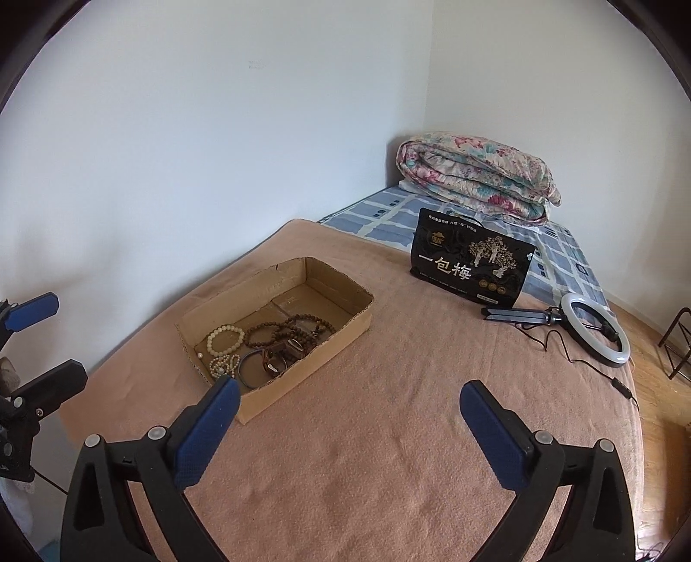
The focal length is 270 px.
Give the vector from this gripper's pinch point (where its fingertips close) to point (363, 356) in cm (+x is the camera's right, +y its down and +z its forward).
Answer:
(2.2, 4.7, 25.7)

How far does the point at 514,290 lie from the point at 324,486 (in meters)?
0.452

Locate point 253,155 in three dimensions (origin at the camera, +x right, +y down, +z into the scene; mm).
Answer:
(-206, -315, 496)

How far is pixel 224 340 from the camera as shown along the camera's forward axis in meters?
0.377

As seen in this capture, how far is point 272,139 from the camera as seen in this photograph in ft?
1.695

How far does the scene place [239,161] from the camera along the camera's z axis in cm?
47.3

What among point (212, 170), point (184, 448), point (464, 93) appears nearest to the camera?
point (184, 448)

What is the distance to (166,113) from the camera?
0.280m

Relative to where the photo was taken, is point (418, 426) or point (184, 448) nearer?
point (184, 448)

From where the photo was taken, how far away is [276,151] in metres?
0.545

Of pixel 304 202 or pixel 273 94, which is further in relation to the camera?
pixel 304 202

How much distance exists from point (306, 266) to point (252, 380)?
0.231m

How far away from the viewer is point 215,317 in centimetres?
37.9

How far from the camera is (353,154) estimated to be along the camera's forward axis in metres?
0.838

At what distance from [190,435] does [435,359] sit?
0.371 m

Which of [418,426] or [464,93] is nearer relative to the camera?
[418,426]

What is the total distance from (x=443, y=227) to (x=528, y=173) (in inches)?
28.29

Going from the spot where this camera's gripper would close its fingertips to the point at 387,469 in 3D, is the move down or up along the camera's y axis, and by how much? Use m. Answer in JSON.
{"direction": "down", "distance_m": 0.155}

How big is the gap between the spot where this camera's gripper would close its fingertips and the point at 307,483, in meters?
0.202

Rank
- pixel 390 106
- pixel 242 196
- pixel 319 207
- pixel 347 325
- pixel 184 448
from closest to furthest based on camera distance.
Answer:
1. pixel 184 448
2. pixel 347 325
3. pixel 242 196
4. pixel 319 207
5. pixel 390 106

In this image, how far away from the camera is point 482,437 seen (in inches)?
3.26

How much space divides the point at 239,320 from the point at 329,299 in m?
0.160

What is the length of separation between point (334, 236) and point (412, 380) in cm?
42.6

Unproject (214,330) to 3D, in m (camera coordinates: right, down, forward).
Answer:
(-0.210, 0.048, 0.382)

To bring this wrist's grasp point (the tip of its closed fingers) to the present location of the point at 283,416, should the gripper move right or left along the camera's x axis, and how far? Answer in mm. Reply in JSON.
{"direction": "left", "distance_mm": 80}

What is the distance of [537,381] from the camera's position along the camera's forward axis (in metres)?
0.348

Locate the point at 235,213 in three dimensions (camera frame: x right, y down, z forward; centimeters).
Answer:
(-24.5, -18.9, 52.4)
